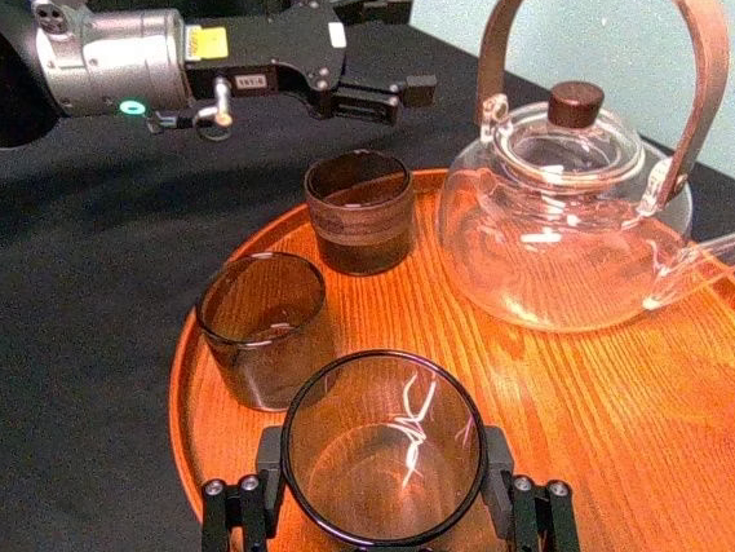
**Estimate the true distance between the spot at (646, 449) and the spot at (576, 173).
[a] 14 centimetres
[b] 7 centimetres
[c] 54 centimetres
[d] 27 centimetres**
[a]

**Check whether the distance from the camera to the spot at (367, 158) is below 20 centimetres.
[a] Yes
[b] No**
[b]

**Depth check: is the spot at (643, 473) in front of the spot at (419, 198) from the camera's point of view?
[a] No
[b] Yes**
[b]

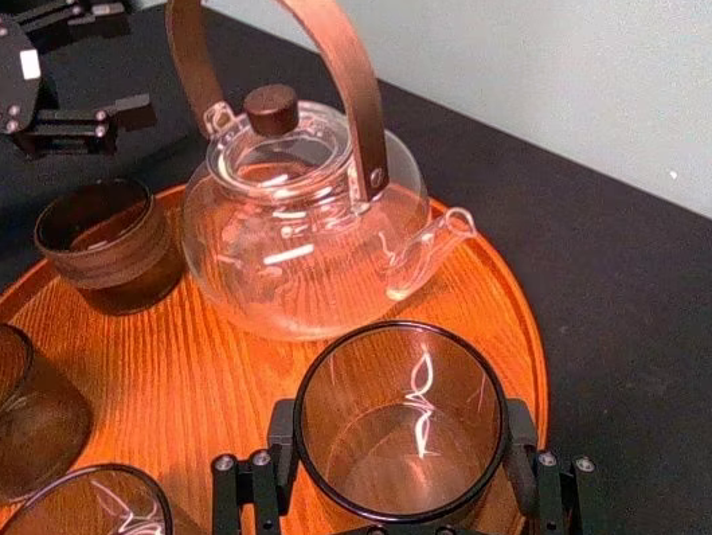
**Estimate the true distance between the spot at (528, 504) and the spot at (414, 532).
[a] 2 centimetres
[b] 4 centimetres
[c] 1 centimetre**
[b]

**Check whether the distance from the camera to the spot at (356, 437) is below 40 centimetres.
[a] Yes
[b] No**
[a]

**Depth check: is the spot at (141, 494) in front of the spot at (414, 532) from the camera's point of view?
[a] Yes
[b] No**
[b]

